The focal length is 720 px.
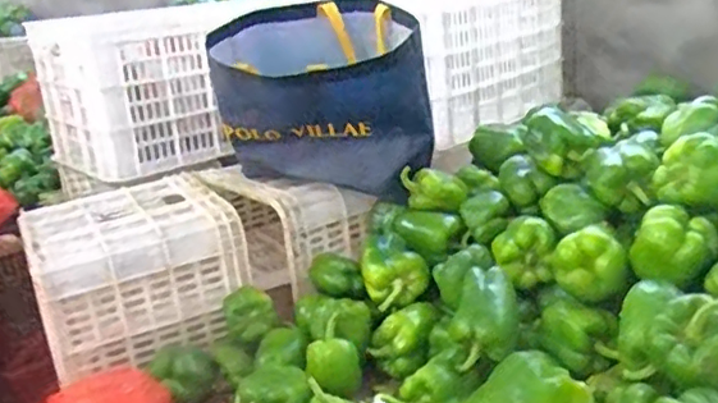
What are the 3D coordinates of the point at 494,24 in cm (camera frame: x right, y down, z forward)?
(25.9, -33.7, 136.8)

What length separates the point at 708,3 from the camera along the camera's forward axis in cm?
141.3

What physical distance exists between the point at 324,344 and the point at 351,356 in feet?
0.13

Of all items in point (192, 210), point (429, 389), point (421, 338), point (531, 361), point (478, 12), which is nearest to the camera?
point (531, 361)

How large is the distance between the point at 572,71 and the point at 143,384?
117.1cm

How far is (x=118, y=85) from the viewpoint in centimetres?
132.2

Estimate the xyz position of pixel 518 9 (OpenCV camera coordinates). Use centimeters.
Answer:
(31.5, -37.8, 141.0)

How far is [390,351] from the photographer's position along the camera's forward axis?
1017mm

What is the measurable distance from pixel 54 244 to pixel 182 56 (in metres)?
0.45

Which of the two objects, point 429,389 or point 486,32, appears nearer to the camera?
point 429,389

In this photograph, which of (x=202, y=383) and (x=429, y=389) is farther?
(x=202, y=383)

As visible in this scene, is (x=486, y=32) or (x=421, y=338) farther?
(x=486, y=32)

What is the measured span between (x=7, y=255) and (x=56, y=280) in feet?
2.62

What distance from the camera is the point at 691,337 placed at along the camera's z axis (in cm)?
68.6

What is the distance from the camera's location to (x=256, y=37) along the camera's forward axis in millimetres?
1172

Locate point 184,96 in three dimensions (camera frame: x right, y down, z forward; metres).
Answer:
(-0.335, -0.202, 1.390)

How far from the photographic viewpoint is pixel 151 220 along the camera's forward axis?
43.68 inches

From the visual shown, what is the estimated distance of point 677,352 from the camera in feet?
2.23

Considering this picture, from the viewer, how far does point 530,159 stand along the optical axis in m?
1.09

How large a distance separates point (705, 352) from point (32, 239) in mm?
930

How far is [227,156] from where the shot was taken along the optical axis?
4.764 feet

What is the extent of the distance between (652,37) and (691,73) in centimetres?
11.2

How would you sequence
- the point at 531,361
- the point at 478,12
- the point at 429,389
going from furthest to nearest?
the point at 478,12 > the point at 429,389 > the point at 531,361
